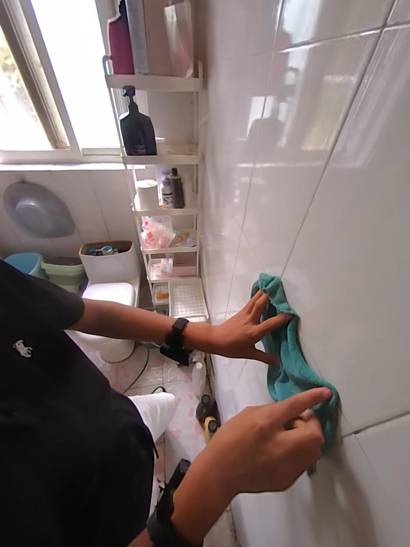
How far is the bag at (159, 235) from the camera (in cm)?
111.8
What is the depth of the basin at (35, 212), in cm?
130.5
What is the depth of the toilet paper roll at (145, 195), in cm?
96.5
